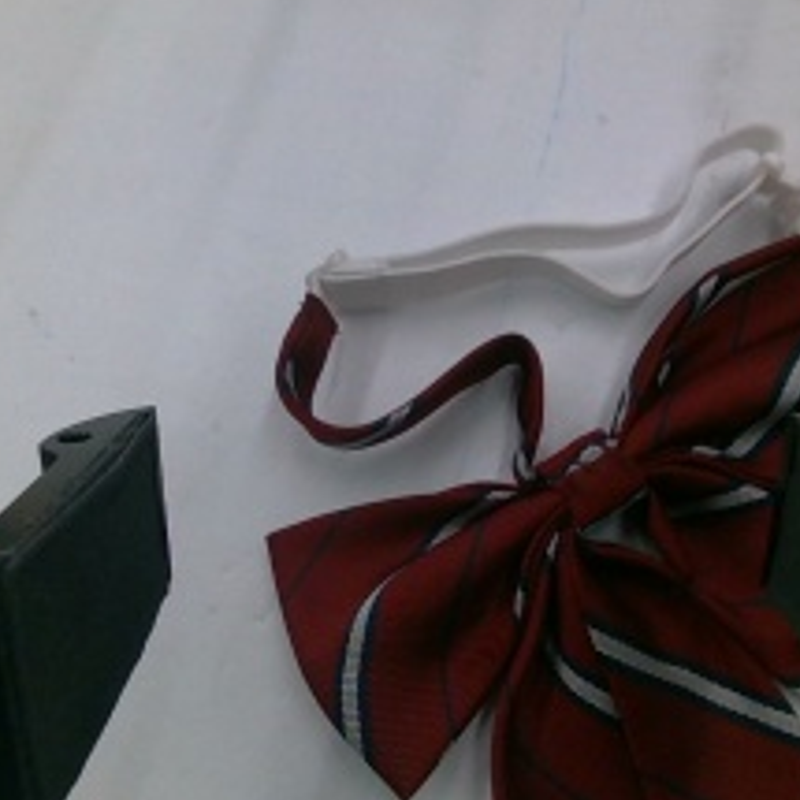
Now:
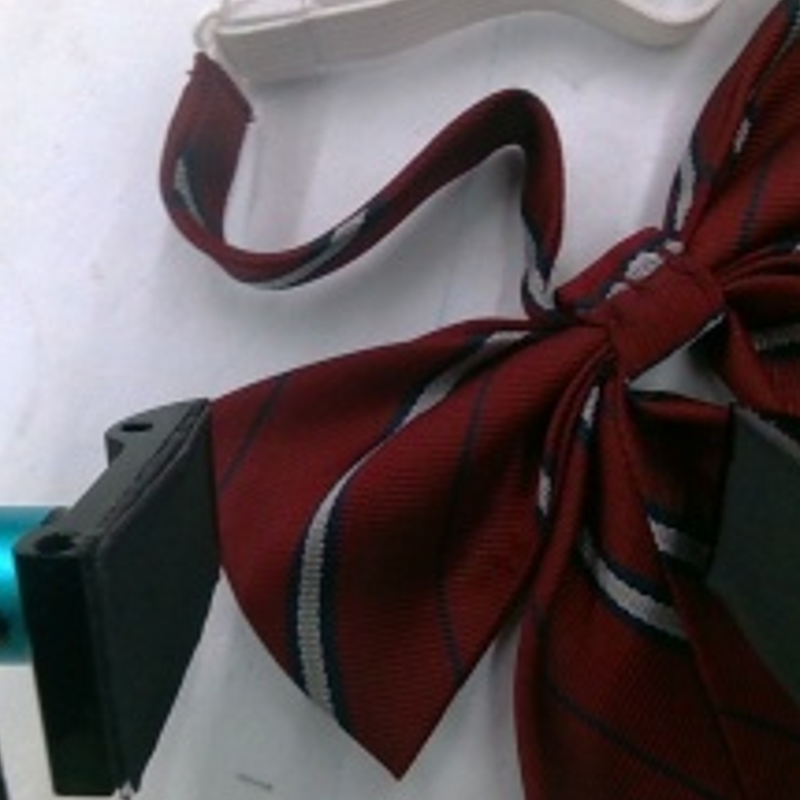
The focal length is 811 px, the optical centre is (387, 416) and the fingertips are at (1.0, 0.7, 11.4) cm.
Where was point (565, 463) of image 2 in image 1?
[534, 585]
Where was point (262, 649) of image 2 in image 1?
[315, 704]
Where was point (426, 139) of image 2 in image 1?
[454, 359]
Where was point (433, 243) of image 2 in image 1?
[456, 429]
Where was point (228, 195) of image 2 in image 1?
[316, 383]
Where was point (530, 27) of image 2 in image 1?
[530, 287]
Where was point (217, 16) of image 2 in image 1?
[322, 269]
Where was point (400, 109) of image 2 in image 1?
[439, 334]
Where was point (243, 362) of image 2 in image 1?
[316, 500]
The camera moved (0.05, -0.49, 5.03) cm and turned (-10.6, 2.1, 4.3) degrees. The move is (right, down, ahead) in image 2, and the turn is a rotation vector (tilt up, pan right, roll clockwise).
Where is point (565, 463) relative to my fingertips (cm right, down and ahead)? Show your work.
Match in image 1: (534, 585)
Lens distortion: small
Corrected for the turn = (534, 585) rotated by (10.6, -2.1, -4.3) degrees = (507, 422)
Parallax in x = 507 - 565 = -58 px
Pixels from centre = 507 - 387 = 120 px
Depth = (focal length * move right - pixels from centre * move ahead) / parallax = (811 * 0.05 - 120 * 5.03) / (-58) = (40.55 - 603.6) / (-58) = -563.05 / (-58) = 9.7 cm
Right of the camera = (x - centre x) * depth / focal length = (565 - 387) * 9.7 / 811 = 2.1 cm
Down from the camera = (y - centre y) * depth / focal length = (463 - 416) * 9.7 / 811 = 0.6 cm
From the fingertips = (right, down, depth) - fingertips = (2.1, 0.6, 9.7) - (1.0, 0.7, 11.4) = (1.1, -0.1, -1.7) cm
Between the fingers? yes
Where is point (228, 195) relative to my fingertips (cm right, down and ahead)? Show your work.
Match in image 1: (316, 383)
Lens distortion: small
Corrected for the turn = (316, 383) rotated by (10.6, -2.1, -4.3) degrees = (276, 236)
Parallax in x = 276 - 228 = 48 px
Pixels from centre = 276 - 387 = -111 px
Depth = (focal length * move right - pixels from centre * move ahead) / parallax = (811 * 0.05 - (-111) * 5.03) / 48 = (40.55 - (-558.33)) / 48 = 598.88 / 48 = 12.5 cm
Right of the camera = (x - centre x) * depth / focal length = (228 - 387) * 12.5 / 811 = -2.5 cm
Down from the camera = (y - centre y) * depth / focal length = (195 - 416) * 12.5 / 811 = -3.4 cm
From the fingertips = (right, down, depth) - fingertips = (-2.5, -3.4, 12.5) - (1.0, 0.7, 11.4) = (-3.5, -4.1, 1.1) cm
Between the fingers? no
